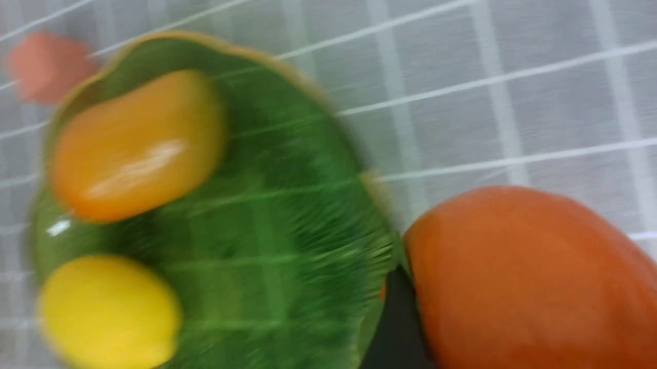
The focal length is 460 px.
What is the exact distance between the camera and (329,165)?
22.5 centimetres

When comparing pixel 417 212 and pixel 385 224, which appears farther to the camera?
pixel 417 212

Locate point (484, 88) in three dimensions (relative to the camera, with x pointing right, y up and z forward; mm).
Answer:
(69, 49, 220)

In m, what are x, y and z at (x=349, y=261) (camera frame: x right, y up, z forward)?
(0.006, -0.036, 0.242)

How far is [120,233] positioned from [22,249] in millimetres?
119

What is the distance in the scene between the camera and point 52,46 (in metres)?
0.301

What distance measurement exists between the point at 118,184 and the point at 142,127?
3.2cm

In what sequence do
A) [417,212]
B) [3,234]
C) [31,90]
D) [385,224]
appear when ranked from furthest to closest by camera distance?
[3,234] > [31,90] > [417,212] > [385,224]

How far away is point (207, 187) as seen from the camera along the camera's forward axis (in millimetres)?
287

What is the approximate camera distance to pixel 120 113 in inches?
9.09

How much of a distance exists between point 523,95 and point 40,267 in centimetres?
29.9

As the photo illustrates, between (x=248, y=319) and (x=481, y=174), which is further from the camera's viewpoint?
(x=248, y=319)

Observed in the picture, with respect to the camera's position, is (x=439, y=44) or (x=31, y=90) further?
(x=31, y=90)

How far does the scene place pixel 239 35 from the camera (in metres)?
0.276

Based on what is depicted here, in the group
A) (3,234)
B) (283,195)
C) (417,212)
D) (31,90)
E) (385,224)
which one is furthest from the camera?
(3,234)

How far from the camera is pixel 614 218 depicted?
0.200 m

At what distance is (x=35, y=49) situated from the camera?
29.3cm

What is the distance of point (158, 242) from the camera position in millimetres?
305

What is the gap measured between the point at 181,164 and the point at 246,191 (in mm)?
51

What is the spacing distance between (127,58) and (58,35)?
0.127 metres

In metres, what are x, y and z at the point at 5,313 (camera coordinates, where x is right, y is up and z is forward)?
(-0.271, -0.099, 0.380)

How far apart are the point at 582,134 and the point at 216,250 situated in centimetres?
20.8

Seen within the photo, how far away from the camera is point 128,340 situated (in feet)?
0.817
